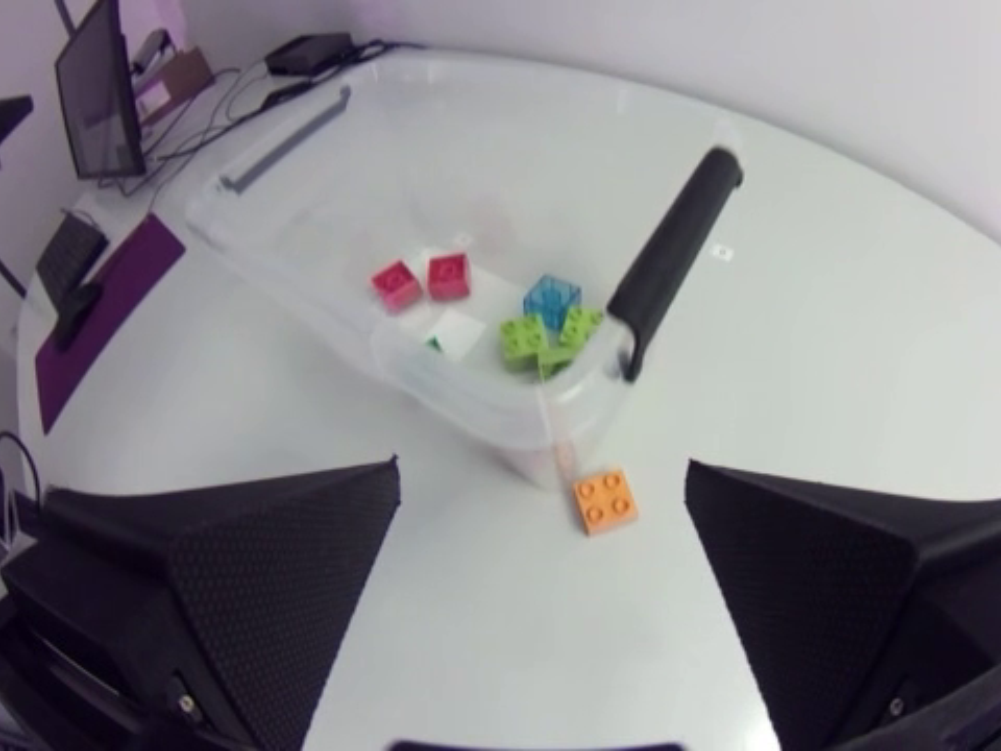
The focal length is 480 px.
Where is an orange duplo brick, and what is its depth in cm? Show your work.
Pixel: (605, 503)
Edges: (597, 476), (613, 526)
Size in the image = sqrt((613 - 597)^2 + (526 - 476)^2) = 52 px
True size ≈ 3.1 cm
Depth = focal length * true size / size in the image = 480 * 3.1 / 52 = 28.6 cm
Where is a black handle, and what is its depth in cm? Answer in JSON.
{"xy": [653, 280], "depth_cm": 14.5}
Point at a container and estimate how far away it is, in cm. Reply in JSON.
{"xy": [476, 157], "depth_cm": 32.0}
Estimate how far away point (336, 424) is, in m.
0.335
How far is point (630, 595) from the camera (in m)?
0.254
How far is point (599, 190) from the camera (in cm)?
28.3
